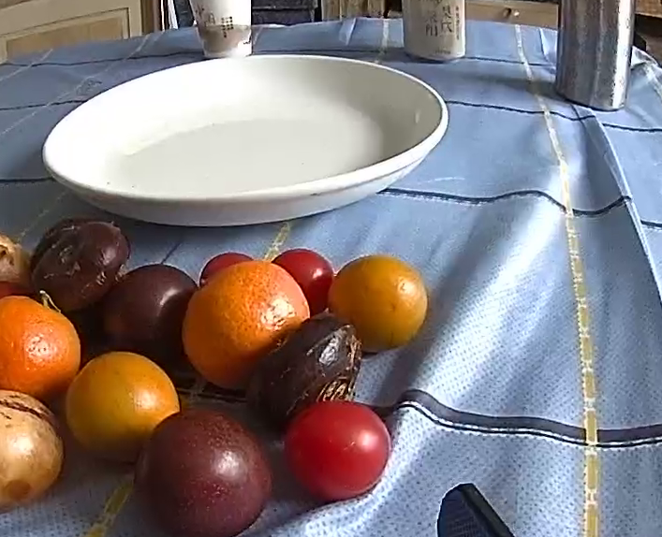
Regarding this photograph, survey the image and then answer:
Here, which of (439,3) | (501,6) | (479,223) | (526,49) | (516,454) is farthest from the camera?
(501,6)

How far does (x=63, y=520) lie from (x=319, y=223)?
0.198 metres

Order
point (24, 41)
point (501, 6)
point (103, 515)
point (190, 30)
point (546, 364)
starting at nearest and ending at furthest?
point (103, 515) < point (546, 364) < point (190, 30) < point (501, 6) < point (24, 41)

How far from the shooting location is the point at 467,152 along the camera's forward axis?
1.241ft

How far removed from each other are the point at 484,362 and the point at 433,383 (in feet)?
0.090

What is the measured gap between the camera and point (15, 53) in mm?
1393

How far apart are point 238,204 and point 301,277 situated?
5.4 cm

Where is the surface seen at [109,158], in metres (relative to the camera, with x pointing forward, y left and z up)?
(0.367, 0.147, 0.077)

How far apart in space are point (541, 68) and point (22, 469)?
59.3cm

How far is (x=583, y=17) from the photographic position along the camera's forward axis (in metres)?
0.438

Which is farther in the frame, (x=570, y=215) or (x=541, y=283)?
(x=570, y=215)

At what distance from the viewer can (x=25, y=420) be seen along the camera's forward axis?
6.12 inches

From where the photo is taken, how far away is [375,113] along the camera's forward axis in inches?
16.02

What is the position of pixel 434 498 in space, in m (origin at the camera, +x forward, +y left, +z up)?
(0.171, -0.035, -0.071)

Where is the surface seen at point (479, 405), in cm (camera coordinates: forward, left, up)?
(20.2, -5.5, -4.8)

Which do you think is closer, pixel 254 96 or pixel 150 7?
pixel 254 96

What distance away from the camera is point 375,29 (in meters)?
0.660

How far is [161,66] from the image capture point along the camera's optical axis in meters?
0.605

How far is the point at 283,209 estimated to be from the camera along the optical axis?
0.890ft

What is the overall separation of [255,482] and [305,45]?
0.576 metres

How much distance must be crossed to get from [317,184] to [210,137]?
160 mm

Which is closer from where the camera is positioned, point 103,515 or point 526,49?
point 103,515

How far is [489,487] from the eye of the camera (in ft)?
0.565
